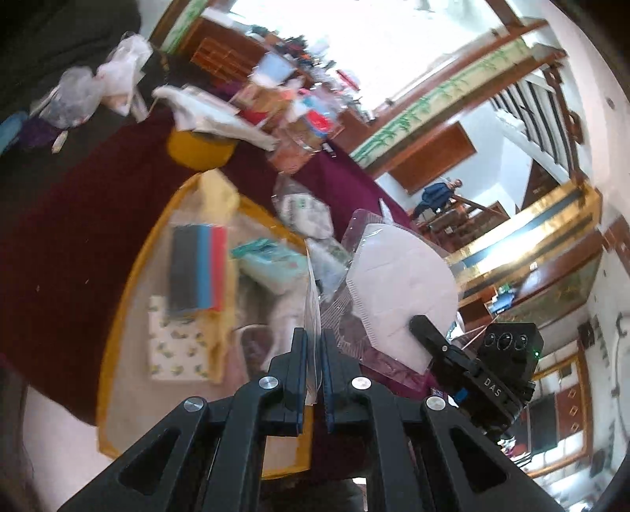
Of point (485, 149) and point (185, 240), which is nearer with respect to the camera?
point (185, 240)

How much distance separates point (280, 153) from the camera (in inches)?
16.51

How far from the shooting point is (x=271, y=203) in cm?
39.3

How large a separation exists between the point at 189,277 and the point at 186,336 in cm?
5.1

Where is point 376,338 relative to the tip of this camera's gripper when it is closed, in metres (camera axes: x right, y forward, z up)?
(0.055, 0.063, -0.021)

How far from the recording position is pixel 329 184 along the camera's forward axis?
58.6 centimetres

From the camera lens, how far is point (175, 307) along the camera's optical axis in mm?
175

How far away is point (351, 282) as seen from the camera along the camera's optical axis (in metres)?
0.20

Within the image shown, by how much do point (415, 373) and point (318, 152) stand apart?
63.8 centimetres

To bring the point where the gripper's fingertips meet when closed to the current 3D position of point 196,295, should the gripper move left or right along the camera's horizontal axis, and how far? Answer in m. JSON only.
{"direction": "left", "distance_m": 0.093}

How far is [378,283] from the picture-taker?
202 mm

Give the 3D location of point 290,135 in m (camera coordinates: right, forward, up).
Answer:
(-0.038, 0.395, 0.251)

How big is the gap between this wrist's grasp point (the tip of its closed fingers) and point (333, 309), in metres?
0.07

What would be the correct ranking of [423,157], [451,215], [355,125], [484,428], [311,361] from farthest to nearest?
1. [423,157]
2. [451,215]
3. [355,125]
4. [484,428]
5. [311,361]

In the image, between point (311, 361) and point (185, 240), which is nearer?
point (311, 361)

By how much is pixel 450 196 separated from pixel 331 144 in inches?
115.17

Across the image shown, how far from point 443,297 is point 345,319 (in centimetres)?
9.7

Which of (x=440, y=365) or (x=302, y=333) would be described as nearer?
(x=302, y=333)

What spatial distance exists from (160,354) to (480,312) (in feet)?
10.19

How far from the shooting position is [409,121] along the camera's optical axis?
1210mm

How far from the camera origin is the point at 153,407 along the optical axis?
14.0 cm

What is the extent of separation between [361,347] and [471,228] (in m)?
4.18

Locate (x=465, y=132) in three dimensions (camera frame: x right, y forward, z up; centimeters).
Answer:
(311.4, 353.9, 279.9)

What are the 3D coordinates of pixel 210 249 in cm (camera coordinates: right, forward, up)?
(-9.0, 20.3, 2.0)

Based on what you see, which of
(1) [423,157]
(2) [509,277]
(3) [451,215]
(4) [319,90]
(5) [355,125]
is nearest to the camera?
(4) [319,90]

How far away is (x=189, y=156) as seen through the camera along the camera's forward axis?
11.33 inches

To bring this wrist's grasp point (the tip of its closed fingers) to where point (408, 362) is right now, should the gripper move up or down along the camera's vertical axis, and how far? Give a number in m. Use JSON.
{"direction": "down", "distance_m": 0.046}
